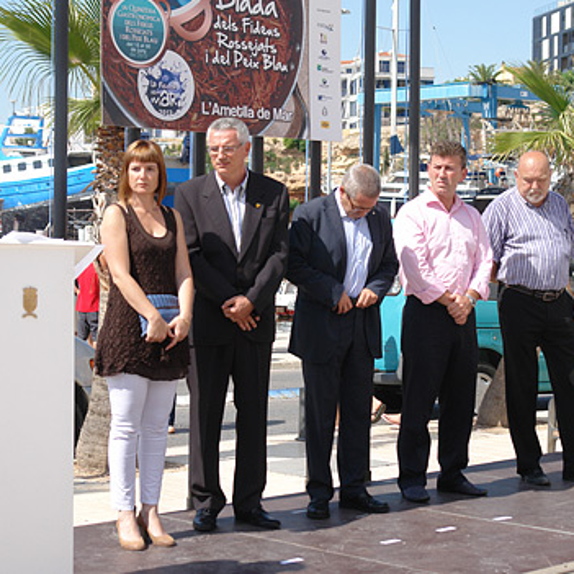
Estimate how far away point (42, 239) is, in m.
4.320
